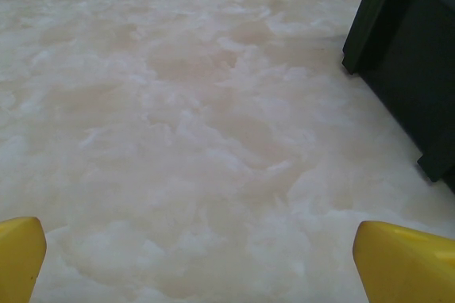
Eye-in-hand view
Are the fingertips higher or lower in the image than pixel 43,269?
The fingertips are higher in the image.
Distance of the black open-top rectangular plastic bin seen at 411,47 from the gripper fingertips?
Close to 16.4 centimeters.
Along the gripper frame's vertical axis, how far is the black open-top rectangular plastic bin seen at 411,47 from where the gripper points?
It's 3.3 centimeters up in the gripper's frame.
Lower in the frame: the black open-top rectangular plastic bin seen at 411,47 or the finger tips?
In the frame, the finger tips appear lower than the black open-top rectangular plastic bin seen at 411,47.
